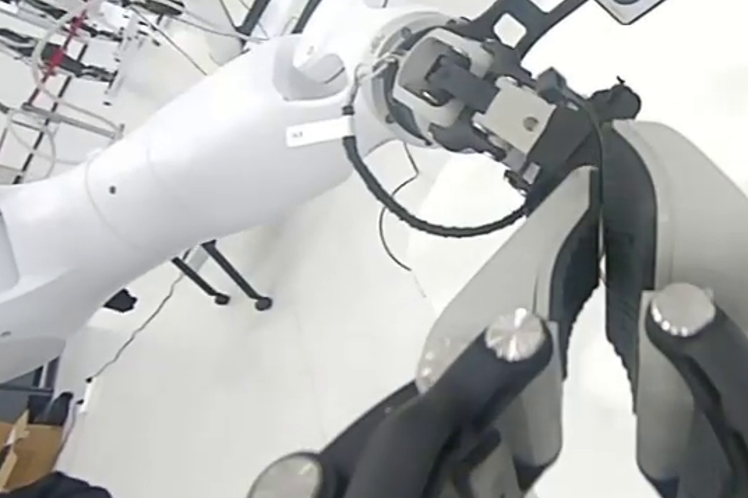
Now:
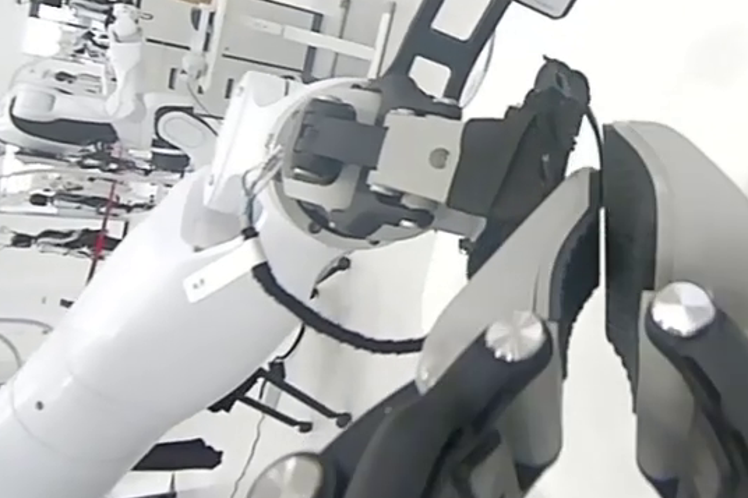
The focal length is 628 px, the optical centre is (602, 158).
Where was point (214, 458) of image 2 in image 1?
[127, 303]
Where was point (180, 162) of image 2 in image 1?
[169, 7]
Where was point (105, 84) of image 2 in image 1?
out of view
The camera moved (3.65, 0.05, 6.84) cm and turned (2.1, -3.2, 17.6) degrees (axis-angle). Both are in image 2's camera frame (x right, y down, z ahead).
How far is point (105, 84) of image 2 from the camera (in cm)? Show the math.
Same point in image 1: out of view, so can't triangulate
Depth ≈ 238.0 cm
